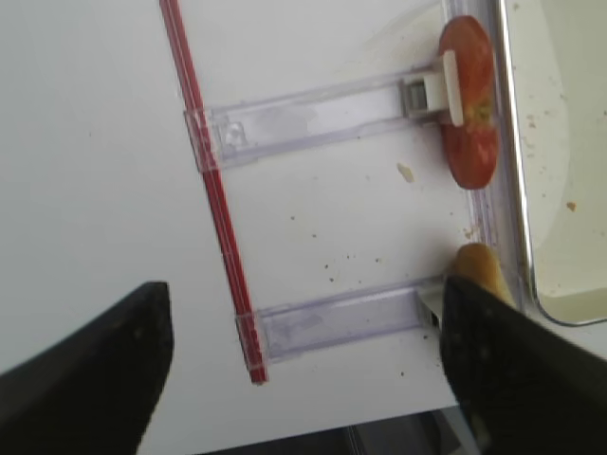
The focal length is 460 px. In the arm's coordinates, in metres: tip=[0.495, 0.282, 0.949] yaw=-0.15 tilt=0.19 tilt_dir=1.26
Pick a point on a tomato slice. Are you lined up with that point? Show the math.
Tomato slice: pixel (470, 144)
Where the gripper would land: (295, 195)
Offset right in the picture ≈ 0.092 m
Offset up in the picture ≈ 0.035 m
Picture right, in the arm's axes = (cos(yaw), sin(yaw)) = (cos(-0.15), sin(-0.15)) = (0.989, -0.149)
Picture up, in the arm's axes = (-sin(yaw), cos(yaw)) = (0.149, 0.989)
Move = offset right × picture right + offset up × picture up = 0.092 × (0.989, -0.149) + 0.035 × (0.149, 0.989) = (0.096, 0.021) m
Goal = tip + move = (0.495, 0.282) + (0.096, 0.021) = (0.591, 0.303) m
Distance to move = √(0.096² + 0.021²) = 0.098 m
Lined up (within 0.02 m)? 0.098 ≥ 0.02, so no
